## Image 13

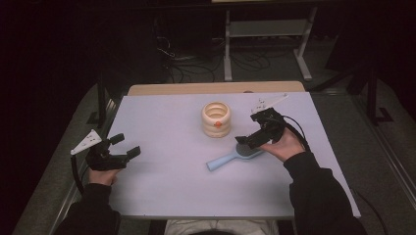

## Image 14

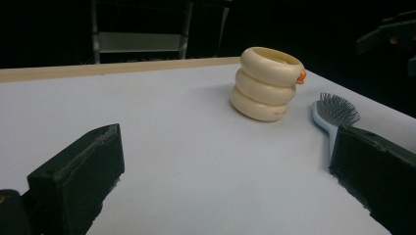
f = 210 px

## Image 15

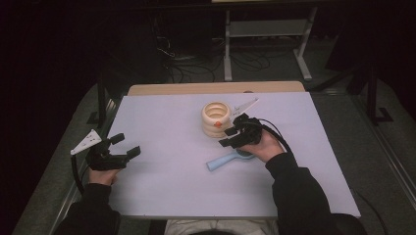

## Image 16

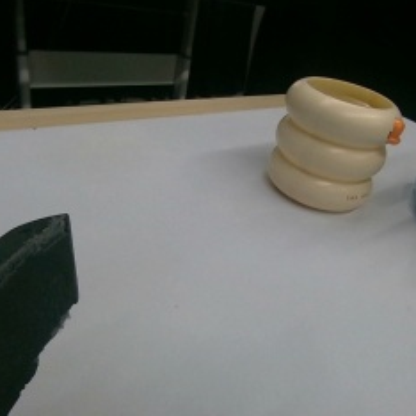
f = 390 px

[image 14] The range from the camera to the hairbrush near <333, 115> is 378 mm.
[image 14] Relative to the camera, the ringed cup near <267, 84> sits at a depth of 317 mm.
